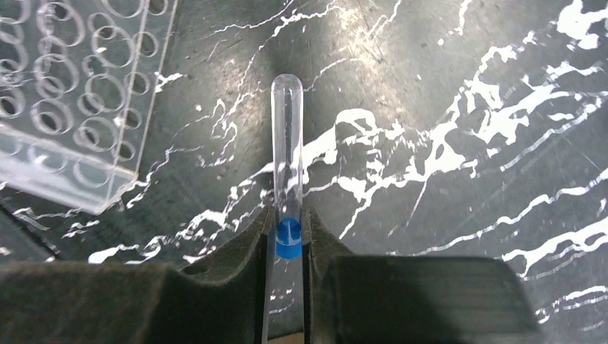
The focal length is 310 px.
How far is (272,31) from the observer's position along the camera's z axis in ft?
0.47

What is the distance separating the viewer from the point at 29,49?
144 millimetres

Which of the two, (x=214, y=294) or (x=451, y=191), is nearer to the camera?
(x=214, y=294)

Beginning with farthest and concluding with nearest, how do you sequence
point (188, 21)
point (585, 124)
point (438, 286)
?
point (585, 124)
point (188, 21)
point (438, 286)

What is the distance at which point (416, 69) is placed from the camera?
0.15 meters

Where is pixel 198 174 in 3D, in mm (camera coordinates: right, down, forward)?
(-60, 0, 176)

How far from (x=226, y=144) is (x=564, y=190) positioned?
7.71 inches

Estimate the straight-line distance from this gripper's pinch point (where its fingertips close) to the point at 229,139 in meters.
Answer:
0.05

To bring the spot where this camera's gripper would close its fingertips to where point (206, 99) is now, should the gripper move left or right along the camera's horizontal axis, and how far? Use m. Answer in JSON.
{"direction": "left", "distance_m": 0.042}

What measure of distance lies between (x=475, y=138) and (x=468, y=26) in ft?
0.19

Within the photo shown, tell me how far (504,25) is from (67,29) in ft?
0.66

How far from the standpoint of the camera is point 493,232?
19.2cm

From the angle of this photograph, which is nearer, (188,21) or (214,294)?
(214,294)

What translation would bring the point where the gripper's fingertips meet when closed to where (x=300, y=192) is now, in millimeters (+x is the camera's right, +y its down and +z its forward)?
(6, -8, 28)

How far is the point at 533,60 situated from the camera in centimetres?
14.9

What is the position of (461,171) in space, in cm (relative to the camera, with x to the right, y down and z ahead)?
(8.8, -0.2, 17.4)

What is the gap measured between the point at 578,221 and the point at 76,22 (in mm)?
292

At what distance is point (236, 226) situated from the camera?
0.19 m

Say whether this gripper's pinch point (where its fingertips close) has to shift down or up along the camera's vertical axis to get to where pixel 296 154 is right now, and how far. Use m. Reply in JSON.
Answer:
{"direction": "up", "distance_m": 0.029}

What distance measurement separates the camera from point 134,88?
152 millimetres

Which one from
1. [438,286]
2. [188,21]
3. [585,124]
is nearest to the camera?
[438,286]

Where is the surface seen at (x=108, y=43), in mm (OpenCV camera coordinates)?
(-91, -61, 142)

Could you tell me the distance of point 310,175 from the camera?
0.576 feet

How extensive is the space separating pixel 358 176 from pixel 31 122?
17.3cm

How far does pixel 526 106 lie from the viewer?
158mm

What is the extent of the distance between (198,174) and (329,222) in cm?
8.1
